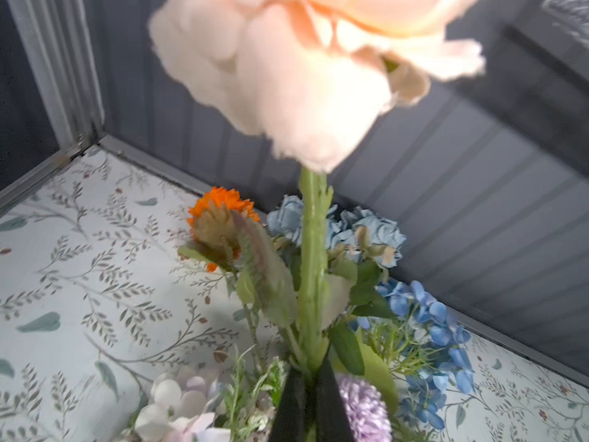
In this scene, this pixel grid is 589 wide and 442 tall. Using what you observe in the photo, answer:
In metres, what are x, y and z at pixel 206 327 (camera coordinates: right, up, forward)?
(-0.103, -0.118, 0.325)

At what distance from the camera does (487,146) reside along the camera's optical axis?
29.5 centimetres

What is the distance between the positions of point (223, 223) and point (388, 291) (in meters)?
0.228

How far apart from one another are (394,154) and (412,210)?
0.094m

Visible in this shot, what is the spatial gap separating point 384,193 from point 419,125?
0.333ft

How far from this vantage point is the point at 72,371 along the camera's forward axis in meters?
0.267

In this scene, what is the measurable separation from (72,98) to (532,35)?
0.538 meters

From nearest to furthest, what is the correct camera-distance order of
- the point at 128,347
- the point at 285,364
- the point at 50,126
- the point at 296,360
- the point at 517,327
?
the point at 296,360 → the point at 285,364 → the point at 128,347 → the point at 50,126 → the point at 517,327

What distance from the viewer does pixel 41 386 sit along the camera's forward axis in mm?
254

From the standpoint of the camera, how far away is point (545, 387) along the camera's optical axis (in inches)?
17.76

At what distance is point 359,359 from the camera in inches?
10.21

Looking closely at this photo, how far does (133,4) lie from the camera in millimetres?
307

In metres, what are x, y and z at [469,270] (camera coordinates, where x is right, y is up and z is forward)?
(0.290, -0.076, 0.431)

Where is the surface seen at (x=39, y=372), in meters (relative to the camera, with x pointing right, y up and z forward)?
(-0.232, -0.129, 0.259)

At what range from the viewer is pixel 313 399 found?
8.3cm

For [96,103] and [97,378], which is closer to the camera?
[97,378]

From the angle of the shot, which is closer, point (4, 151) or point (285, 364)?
point (285, 364)

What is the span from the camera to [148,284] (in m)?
0.331

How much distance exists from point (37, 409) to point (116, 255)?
5.71 inches

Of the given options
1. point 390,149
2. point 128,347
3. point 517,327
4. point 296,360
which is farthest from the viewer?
point 517,327

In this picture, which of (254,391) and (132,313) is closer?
(254,391)

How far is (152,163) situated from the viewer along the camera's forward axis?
0.436 m

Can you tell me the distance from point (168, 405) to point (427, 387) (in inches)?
12.06
